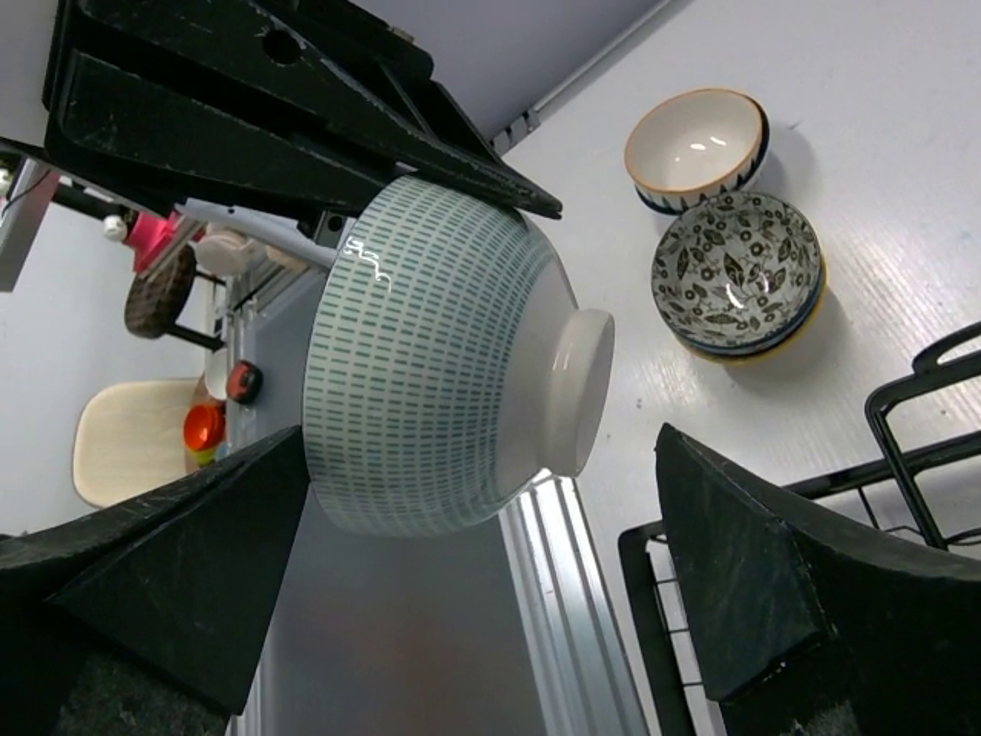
<question>Where is the dark leaf-patterned bowl at column 738, row 279 vertically in the frame compared to the rack at column 685, row 713, up or down?</question>
<answer>up</answer>
<question>Right or left — which way should the gripper go to line up with the rack at column 685, row 713?</question>
<answer>right</answer>
<question>For avoiding the dark leaf-patterned bowl at column 738, row 279, which lateral direction is correct for the gripper?</question>
<answer>left</answer>
